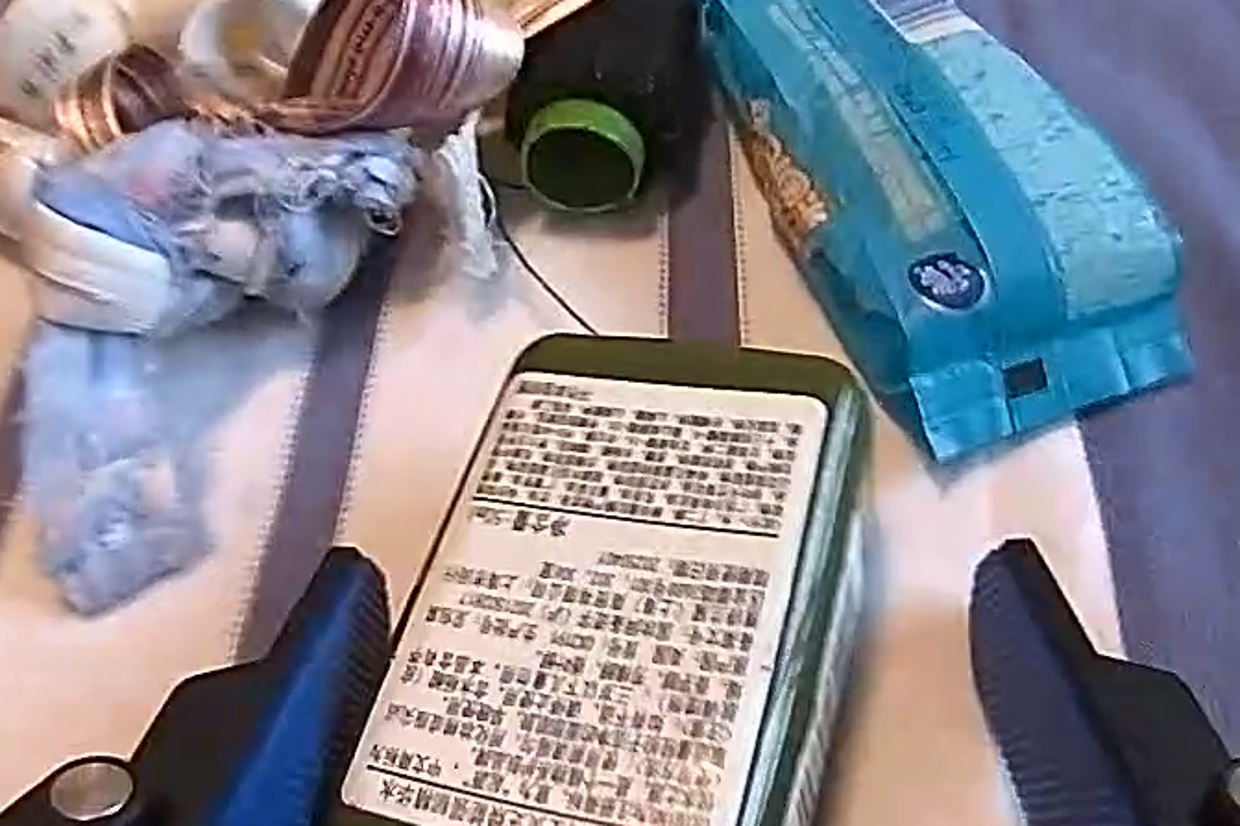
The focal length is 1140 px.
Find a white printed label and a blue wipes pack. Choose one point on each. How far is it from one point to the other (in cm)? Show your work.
White printed label: pixel (584, 655), depth ≈ 9.6 cm
Blue wipes pack: pixel (996, 270), depth ≈ 13.2 cm
Difference across the image ≈ 5.8 cm
Depth difference = 13.2 - 9.6 = 3.6 cm
Total distance = √(difference across the image² + depth difference²) = √(5.8² + 3.6²) = 6.8 cm
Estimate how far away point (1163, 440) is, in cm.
13.2
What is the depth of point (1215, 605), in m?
0.116
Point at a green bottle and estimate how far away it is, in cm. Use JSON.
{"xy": [584, 771], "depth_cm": 8.8}
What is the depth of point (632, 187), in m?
0.169
